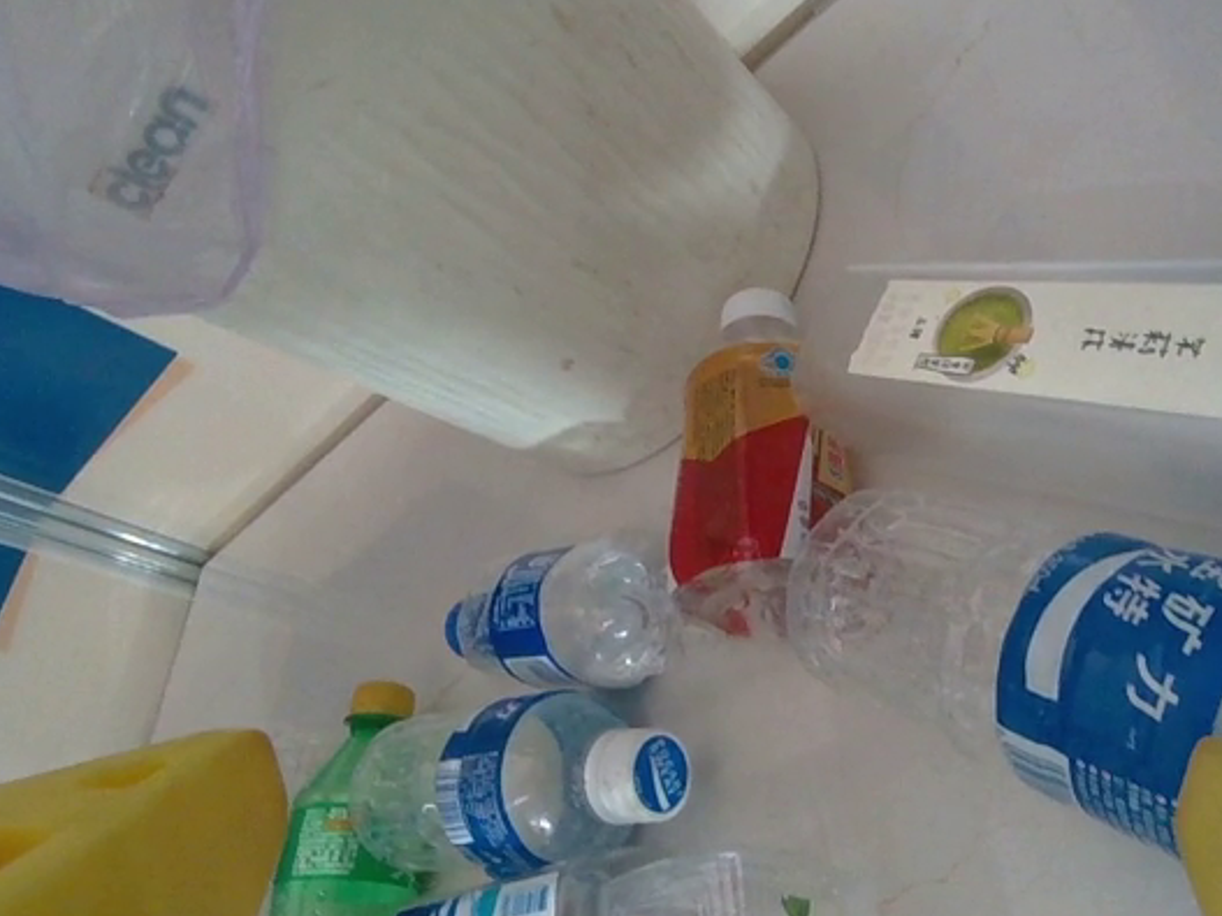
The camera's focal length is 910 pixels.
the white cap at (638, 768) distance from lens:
29.1 cm.
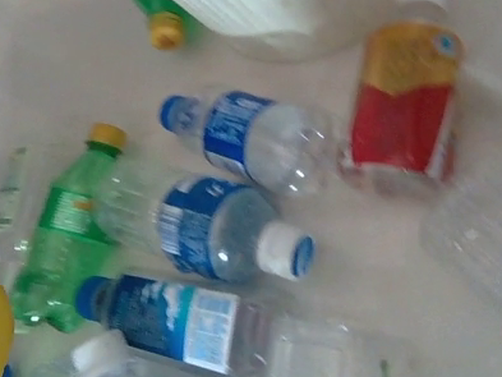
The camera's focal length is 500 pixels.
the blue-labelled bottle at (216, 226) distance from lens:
29.3 cm.
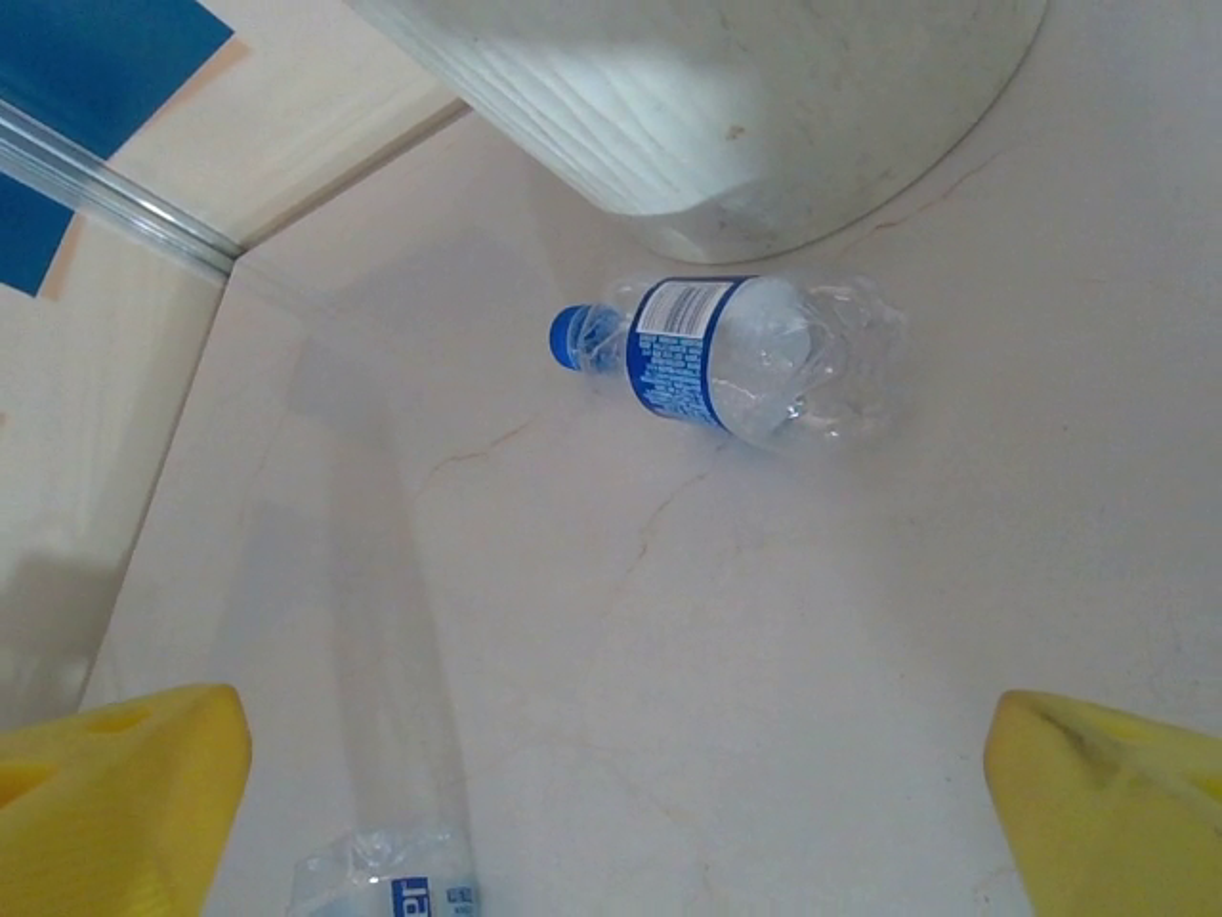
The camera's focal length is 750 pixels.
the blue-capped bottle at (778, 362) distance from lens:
23.5 cm.
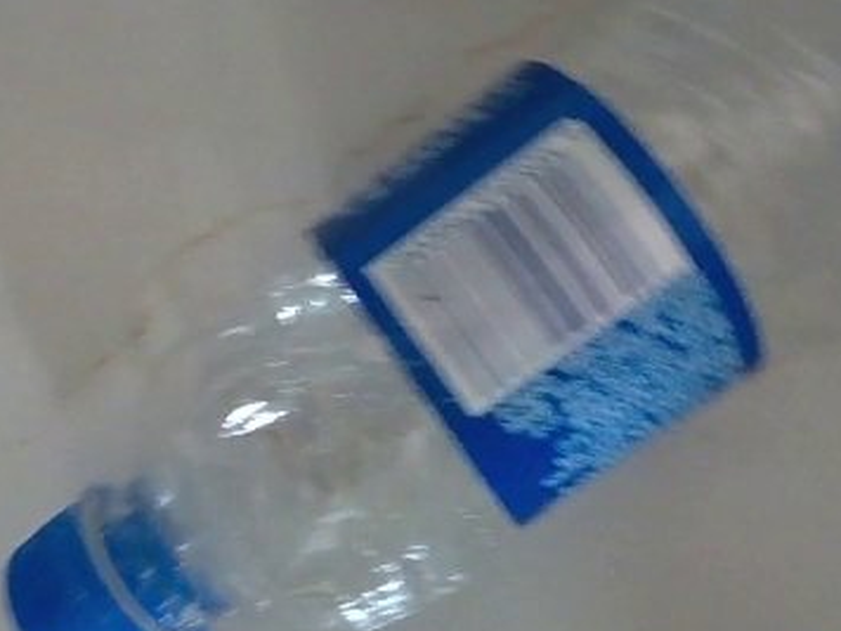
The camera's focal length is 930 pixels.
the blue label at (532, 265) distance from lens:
11.5 cm.
